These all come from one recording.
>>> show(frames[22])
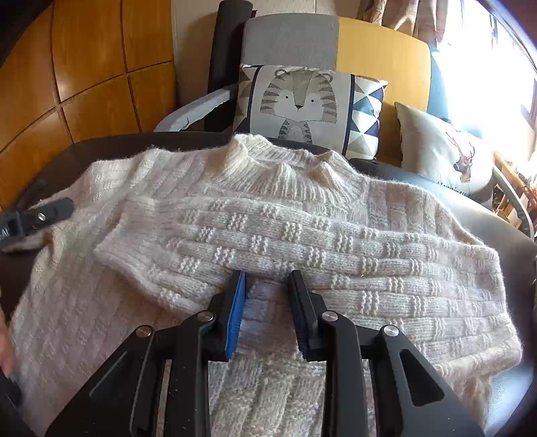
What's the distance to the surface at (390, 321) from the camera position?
9.2 centimeters
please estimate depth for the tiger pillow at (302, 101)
55.4 centimeters
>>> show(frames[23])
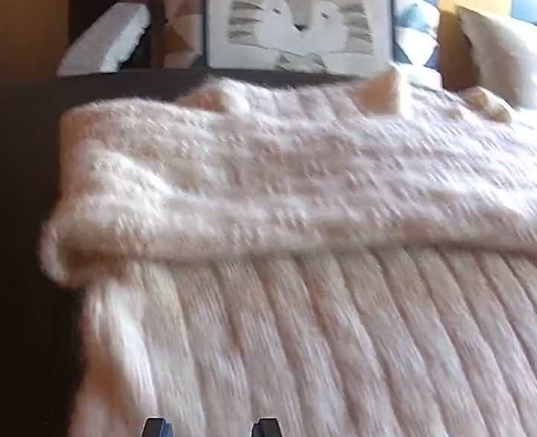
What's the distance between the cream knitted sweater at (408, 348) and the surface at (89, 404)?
11.3 centimeters
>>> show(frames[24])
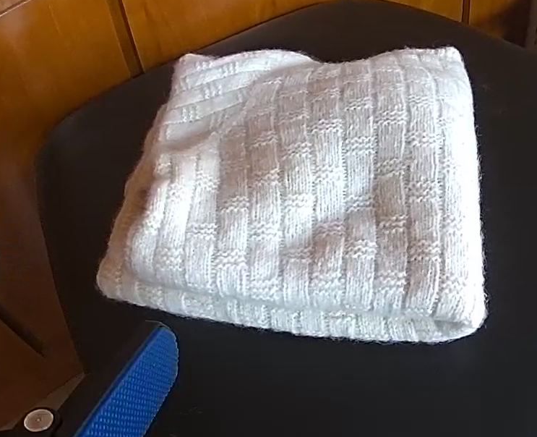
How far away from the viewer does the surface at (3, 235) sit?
56.6 centimeters
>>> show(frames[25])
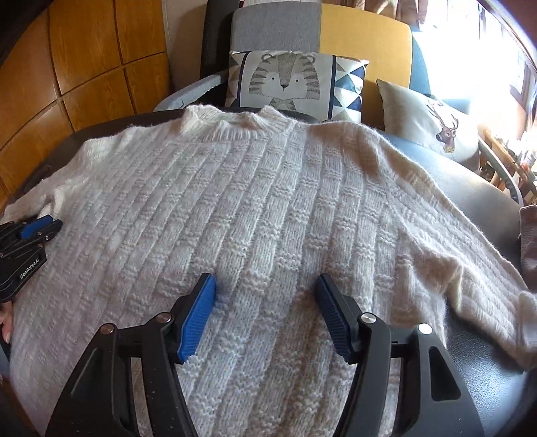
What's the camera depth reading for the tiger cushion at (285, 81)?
57.4 centimeters
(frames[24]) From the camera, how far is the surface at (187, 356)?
25.7 centimeters
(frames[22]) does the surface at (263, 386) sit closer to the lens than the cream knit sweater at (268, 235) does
yes
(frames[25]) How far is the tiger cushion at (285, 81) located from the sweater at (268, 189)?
61.9 centimeters
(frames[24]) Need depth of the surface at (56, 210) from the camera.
39.2 centimeters
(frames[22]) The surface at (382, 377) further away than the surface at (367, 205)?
no
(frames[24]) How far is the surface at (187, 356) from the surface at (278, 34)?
44.3 centimeters
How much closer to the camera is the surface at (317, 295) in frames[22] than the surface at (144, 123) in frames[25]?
24.0 centimeters
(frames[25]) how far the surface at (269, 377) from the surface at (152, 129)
33.2 centimeters
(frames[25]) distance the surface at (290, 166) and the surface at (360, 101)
63.0 centimeters
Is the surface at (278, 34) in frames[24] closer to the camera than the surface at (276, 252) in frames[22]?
no
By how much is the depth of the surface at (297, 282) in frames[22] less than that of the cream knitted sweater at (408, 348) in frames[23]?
5.7 centimeters
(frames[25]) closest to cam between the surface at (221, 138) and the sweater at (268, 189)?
the sweater at (268, 189)
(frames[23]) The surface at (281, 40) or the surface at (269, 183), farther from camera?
the surface at (281, 40)
